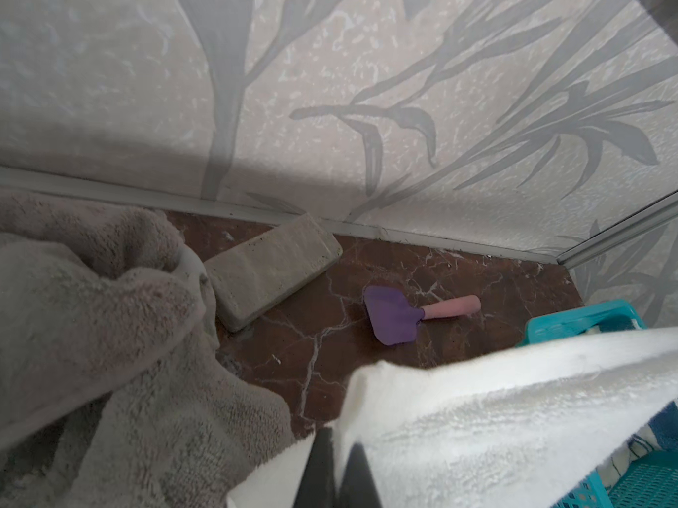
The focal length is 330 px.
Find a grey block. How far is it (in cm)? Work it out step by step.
Pixel: (257, 273)
Edges: (250, 239), (289, 295)
Size in the image = √((289 - 250)² + (295 - 239)²) = 68 px
Real size ≈ 7.0 cm
Depth = focal length × real size / size in the image = 330 × 7.0 / 68 = 34.0 cm
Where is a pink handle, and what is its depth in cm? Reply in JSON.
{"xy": [464, 305], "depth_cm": 48.8}
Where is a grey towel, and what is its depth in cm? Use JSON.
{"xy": [40, 303], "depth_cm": 12.4}
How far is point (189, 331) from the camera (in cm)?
16.0
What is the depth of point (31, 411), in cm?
12.6
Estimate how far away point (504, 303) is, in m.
0.58
